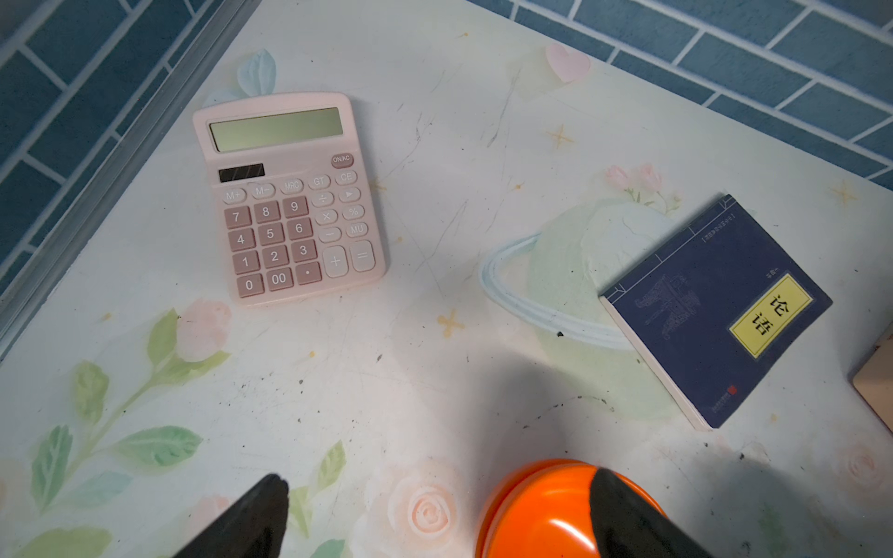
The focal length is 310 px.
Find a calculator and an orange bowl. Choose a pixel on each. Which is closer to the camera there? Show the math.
Calculator: pixel (299, 235), depth ≈ 24.0 cm
Orange bowl: pixel (535, 521), depth ≈ 21.4 cm
Compare the depths: 21.4 < 24.0
Answer: orange bowl
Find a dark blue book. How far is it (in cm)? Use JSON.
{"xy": [717, 301], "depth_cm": 28.1}
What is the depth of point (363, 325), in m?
0.249
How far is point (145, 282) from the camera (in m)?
0.239
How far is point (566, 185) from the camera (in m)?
0.304
